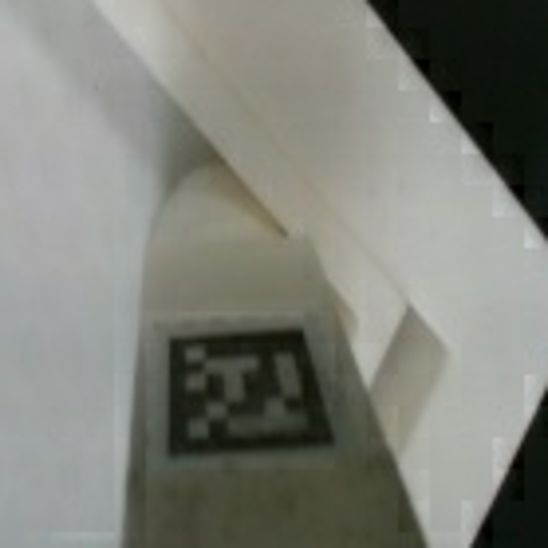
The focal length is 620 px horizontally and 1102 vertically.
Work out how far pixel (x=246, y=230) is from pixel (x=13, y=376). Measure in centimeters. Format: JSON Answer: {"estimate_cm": 6.4}
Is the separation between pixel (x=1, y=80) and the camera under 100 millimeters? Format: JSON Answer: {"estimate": false}
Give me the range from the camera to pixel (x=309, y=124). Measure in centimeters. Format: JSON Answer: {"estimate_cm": 11.6}
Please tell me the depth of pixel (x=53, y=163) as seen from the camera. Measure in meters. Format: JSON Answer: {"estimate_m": 0.138}
